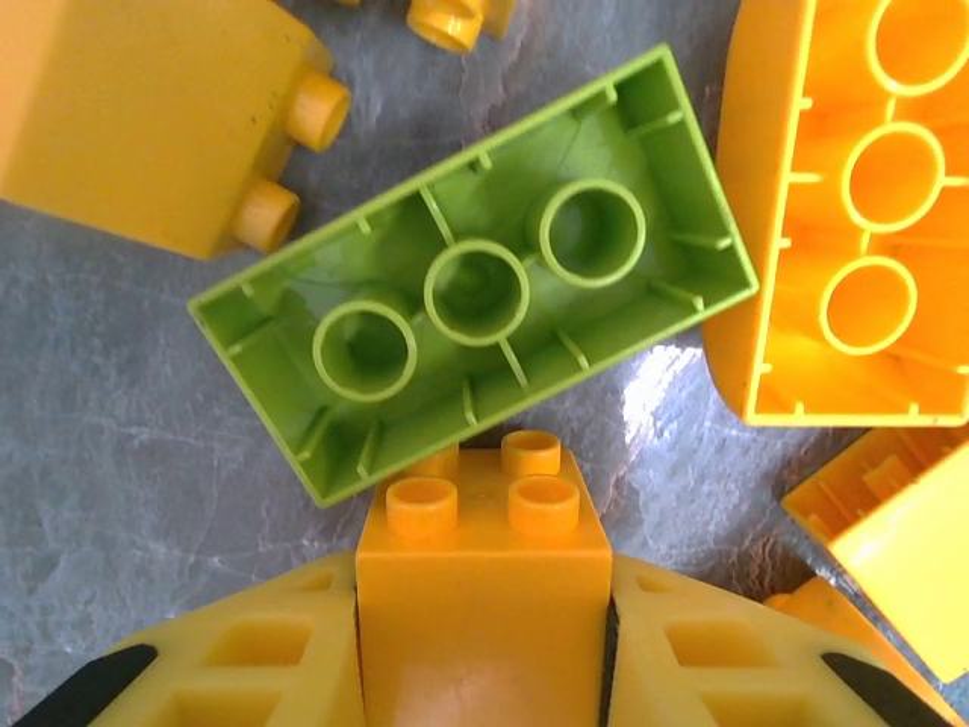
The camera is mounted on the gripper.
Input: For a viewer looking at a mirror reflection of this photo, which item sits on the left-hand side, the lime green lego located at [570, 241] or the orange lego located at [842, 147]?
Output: The orange lego.
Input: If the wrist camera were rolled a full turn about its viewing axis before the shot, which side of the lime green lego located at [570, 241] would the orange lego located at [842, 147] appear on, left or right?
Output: Right.
